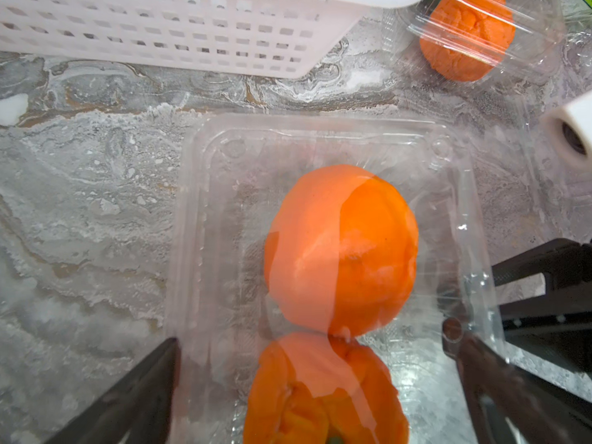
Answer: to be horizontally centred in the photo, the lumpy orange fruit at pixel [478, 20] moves left.
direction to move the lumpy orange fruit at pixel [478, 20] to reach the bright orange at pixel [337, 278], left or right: left
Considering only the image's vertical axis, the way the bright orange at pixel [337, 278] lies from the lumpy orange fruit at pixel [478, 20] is down.
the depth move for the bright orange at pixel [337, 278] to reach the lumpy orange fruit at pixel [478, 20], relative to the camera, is farther
